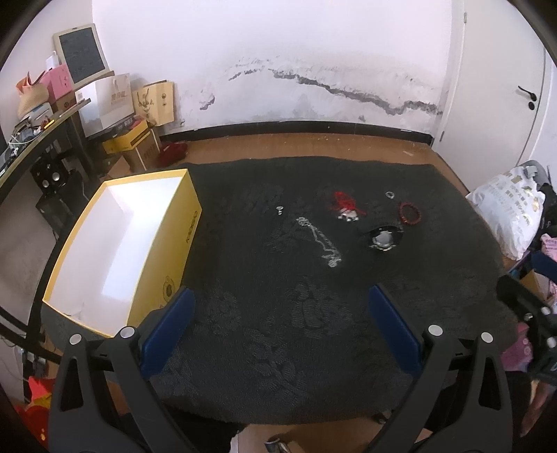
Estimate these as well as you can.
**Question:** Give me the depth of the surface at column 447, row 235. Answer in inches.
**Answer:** 14.7 inches or so.

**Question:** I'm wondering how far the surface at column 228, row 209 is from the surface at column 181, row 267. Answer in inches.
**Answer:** It comes to 6.3 inches.

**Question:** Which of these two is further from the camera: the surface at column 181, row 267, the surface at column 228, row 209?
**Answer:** The more distant is the surface at column 228, row 209.

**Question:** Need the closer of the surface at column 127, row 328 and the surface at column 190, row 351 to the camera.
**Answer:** The surface at column 127, row 328 sits closer.

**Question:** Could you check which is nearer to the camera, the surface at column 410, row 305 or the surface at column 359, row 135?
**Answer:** The surface at column 410, row 305 is closer to the camera.

